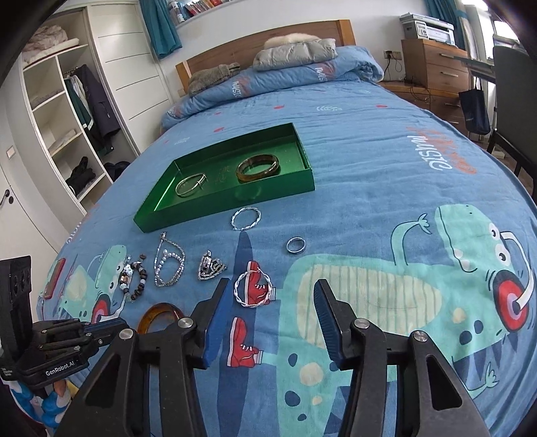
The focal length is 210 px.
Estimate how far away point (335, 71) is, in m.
0.950
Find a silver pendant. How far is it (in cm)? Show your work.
Position in the image: (209, 269)
Endpoints: (200, 261), (216, 276)
Size in pixels = √((216 − 200)² + (276 − 261)²) = 22 px
Real size ≈ 2.4 cm
Depth = focal length × real size / size in pixels = 210 × 2.4 / 22 = 22.9 cm
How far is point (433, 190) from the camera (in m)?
0.214
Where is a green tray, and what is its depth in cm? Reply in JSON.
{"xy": [277, 185], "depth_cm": 26.5}
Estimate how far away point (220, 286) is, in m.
0.107
